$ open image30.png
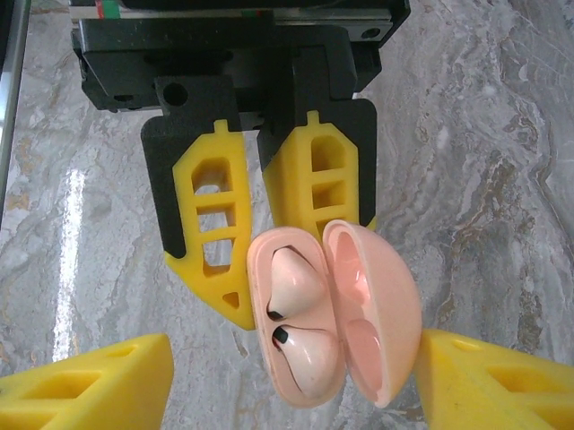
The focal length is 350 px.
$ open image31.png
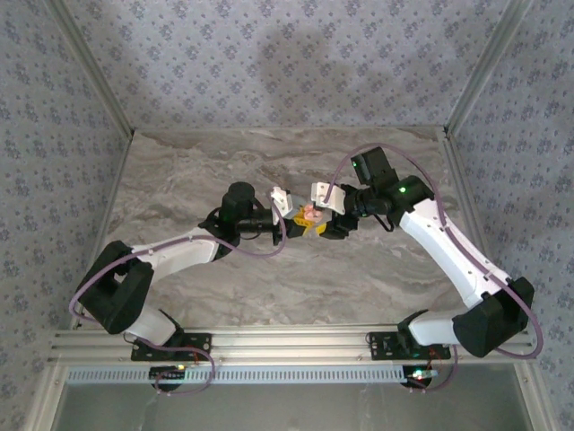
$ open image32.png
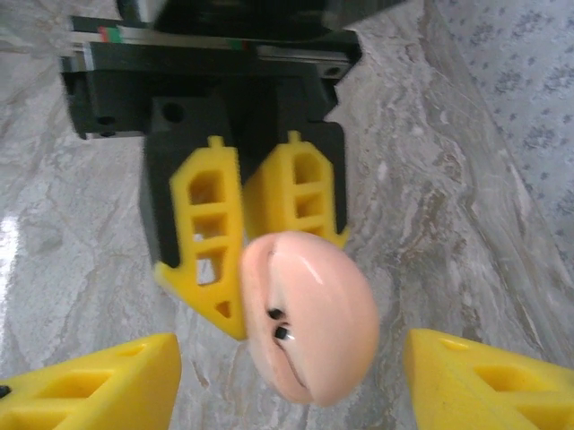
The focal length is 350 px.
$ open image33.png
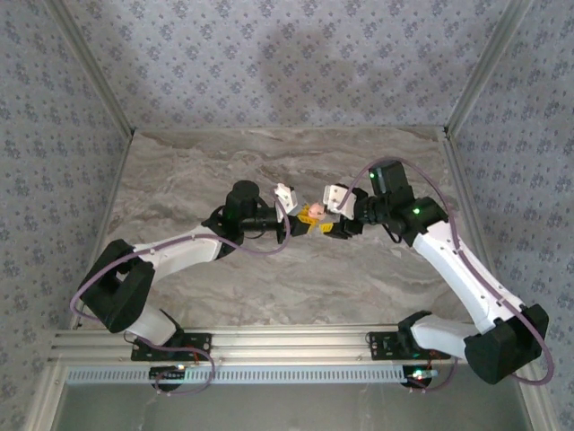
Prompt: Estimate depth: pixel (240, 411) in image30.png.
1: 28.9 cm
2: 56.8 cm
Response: 1

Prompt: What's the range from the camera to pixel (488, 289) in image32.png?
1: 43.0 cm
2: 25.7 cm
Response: 1

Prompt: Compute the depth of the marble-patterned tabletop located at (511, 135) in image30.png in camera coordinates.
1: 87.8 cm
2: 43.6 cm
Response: 2

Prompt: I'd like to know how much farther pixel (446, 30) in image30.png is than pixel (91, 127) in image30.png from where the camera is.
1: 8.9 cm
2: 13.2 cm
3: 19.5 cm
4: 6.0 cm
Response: 2

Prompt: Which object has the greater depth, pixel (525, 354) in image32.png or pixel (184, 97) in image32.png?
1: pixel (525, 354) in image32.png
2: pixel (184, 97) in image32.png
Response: 1

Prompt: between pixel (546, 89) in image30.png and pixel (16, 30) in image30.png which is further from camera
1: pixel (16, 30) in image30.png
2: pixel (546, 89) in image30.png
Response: 2

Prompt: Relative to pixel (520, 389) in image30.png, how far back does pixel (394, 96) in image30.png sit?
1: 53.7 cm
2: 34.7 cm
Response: 2

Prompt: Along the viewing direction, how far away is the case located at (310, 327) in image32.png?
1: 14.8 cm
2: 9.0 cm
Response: 2

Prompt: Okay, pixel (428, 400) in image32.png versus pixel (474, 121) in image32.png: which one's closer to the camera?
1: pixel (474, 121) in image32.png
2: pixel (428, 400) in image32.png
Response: 2

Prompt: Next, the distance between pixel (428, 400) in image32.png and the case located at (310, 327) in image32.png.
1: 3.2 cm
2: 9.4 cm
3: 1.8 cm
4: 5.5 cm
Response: 1

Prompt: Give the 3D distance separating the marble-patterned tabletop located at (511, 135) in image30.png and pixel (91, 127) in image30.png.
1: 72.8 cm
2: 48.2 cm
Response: 2

